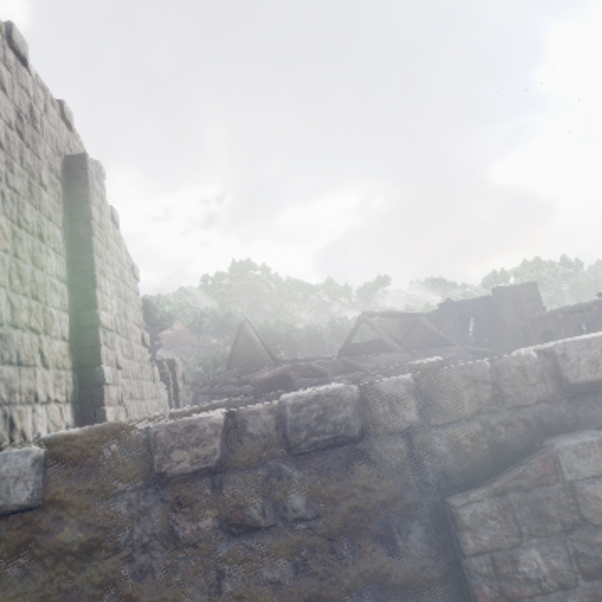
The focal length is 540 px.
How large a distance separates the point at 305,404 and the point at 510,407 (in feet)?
5.74

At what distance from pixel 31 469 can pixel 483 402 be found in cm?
374

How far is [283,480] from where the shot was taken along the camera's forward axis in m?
4.60

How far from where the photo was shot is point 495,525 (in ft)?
14.3

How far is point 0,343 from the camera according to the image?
253 inches

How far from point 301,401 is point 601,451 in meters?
2.33

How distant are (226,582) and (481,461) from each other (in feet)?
7.33

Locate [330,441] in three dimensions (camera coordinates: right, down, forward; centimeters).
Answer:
(22, 110, 461)

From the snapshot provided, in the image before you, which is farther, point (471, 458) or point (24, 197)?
point (24, 197)

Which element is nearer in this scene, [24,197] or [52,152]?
[24,197]

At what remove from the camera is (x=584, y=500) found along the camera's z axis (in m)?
4.45

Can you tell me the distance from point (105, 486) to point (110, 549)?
0.44 m

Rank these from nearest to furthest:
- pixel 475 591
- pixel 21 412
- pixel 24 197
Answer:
pixel 475 591, pixel 21 412, pixel 24 197

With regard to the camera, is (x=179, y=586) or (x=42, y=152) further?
(x=42, y=152)

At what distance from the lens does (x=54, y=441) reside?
4.47m

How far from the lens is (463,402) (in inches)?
189

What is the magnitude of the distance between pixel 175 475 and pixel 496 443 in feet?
8.67

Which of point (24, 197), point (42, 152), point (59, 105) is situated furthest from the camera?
point (59, 105)

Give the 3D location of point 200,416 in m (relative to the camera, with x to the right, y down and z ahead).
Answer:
(-0.84, 0.91, 4.56)

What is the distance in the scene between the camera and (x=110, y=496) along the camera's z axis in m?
4.47

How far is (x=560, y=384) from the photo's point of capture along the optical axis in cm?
490

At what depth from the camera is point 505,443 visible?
4.81 m

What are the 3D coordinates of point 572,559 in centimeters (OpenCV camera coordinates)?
(196, 183, 438)
